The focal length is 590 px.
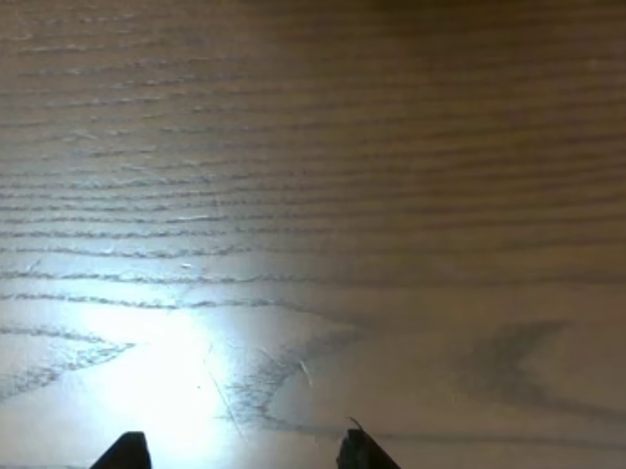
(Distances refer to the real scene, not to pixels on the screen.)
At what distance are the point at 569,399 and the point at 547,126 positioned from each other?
11.2 cm

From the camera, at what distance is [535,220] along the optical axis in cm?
21.6

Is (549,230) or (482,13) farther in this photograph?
(549,230)

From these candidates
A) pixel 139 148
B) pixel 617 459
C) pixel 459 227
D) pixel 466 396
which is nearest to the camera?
pixel 139 148

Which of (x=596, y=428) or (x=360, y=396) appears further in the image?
(x=596, y=428)

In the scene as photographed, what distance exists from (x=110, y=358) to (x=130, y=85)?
0.10 meters

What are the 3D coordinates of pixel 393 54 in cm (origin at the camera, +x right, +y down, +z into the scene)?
(2.4, -5.6, 19.0)

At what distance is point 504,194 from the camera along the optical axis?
0.692 feet

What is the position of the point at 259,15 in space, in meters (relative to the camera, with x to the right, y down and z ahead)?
(-0.017, -0.067, 0.180)

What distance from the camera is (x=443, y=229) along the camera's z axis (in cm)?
21.2

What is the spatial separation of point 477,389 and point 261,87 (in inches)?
5.65

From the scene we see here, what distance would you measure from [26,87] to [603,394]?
0.800ft

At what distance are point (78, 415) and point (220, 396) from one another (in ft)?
0.19

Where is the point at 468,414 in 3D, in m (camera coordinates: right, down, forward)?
(0.062, 0.073, 0.240)

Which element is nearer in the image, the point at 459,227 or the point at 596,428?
the point at 459,227

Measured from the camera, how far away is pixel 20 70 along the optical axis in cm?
17.4

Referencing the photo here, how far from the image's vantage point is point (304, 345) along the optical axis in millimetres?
220

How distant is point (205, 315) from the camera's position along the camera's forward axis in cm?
21.0

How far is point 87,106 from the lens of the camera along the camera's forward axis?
7.11 inches

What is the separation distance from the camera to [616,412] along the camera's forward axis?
24.9 cm

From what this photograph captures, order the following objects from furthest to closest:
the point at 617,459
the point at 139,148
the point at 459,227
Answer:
the point at 617,459 > the point at 459,227 > the point at 139,148

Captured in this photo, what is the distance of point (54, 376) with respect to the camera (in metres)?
0.21

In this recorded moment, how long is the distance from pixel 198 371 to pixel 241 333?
2.3 centimetres
